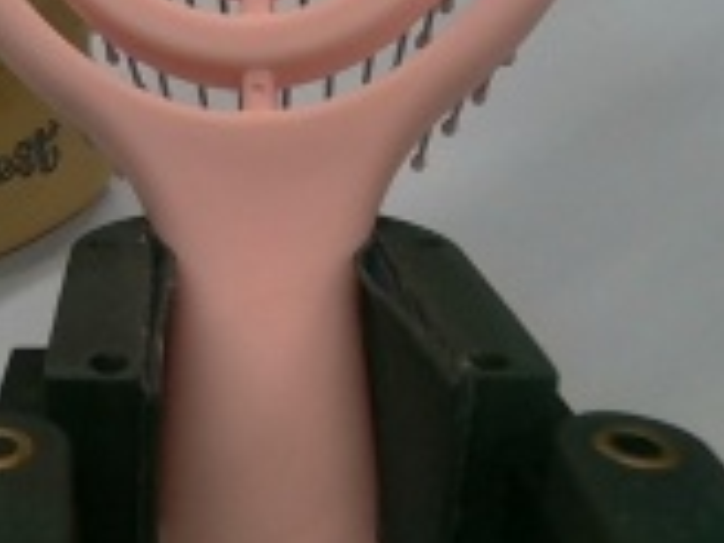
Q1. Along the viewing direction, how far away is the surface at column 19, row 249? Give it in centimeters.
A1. 24.8 centimeters.

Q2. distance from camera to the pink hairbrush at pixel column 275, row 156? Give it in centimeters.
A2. 8.6 centimeters.

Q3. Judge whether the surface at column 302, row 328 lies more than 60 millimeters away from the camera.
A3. Yep.

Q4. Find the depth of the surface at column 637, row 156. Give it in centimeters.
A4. 29.1 centimeters.

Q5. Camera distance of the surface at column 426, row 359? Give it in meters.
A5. 0.074 meters.

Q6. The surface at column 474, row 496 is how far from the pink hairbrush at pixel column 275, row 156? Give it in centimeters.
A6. 3.4 centimeters.

